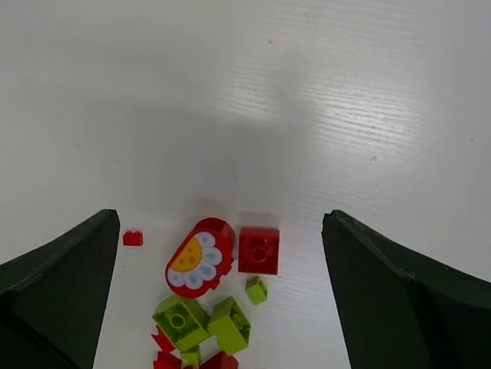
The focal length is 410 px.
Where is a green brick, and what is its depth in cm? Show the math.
Location: (181, 318)
Opposite edges: (166, 299), (200, 342)
Span in pixels = sqrt((200 - 166)**2 + (342 - 299)**2) = 55 px
Real span ~ 4.6 cm
Distance from the camera = focal length * real span / span in pixels = 410 * 4.6 / 55 = 34.3 cm
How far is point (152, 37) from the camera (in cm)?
33.3
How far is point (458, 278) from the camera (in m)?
0.084
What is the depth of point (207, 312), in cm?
36.1
